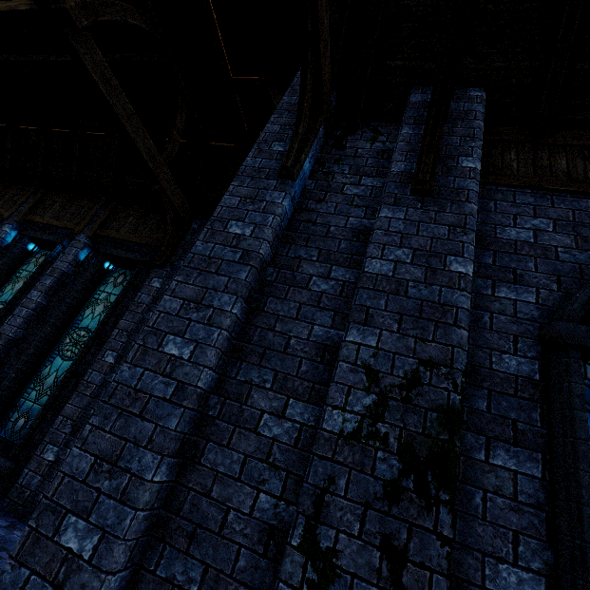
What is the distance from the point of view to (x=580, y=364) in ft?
7.59

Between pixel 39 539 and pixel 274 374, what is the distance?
207 centimetres

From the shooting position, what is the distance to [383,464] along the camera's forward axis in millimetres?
2156

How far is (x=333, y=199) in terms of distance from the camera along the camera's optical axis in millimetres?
3937

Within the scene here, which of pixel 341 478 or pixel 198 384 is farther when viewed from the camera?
pixel 198 384

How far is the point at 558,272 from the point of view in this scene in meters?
3.00

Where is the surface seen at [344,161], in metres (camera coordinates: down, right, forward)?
(-1.88, 0.69, 4.28)

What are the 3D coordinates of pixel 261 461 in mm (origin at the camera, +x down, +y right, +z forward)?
(1385, -279, 2532)

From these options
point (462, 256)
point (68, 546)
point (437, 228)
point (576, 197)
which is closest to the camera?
point (68, 546)

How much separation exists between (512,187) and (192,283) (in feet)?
12.7

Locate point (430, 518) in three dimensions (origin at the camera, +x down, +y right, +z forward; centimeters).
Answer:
(145, 88, 197)

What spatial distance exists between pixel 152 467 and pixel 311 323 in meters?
1.80

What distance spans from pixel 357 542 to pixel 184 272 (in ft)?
9.12

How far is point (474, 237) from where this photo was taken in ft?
9.99

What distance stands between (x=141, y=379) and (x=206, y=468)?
967 mm

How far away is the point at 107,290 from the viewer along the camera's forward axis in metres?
8.18

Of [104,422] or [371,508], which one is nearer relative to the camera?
[371,508]

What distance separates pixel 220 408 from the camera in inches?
110

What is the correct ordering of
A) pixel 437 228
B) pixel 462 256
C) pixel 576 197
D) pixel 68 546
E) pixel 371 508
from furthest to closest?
pixel 576 197 → pixel 437 228 → pixel 462 256 → pixel 68 546 → pixel 371 508

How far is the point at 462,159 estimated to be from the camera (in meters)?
3.57

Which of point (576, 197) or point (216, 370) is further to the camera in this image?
point (576, 197)

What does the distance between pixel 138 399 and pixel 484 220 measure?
13.1 ft

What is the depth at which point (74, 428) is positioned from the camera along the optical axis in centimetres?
596
